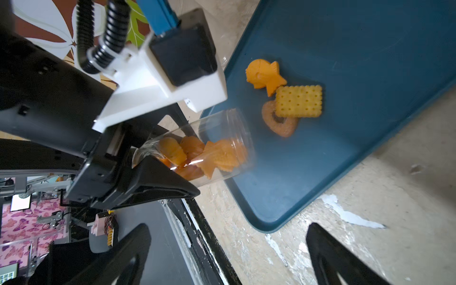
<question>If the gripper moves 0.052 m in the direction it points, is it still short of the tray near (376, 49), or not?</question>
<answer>yes</answer>
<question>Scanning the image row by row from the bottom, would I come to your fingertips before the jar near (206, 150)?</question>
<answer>yes</answer>
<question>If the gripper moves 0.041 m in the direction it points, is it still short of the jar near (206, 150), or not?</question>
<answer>yes</answer>
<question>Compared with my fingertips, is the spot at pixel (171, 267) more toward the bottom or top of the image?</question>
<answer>bottom</answer>
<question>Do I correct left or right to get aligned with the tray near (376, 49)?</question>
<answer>right</answer>
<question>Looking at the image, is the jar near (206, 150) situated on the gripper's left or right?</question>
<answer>left</answer>
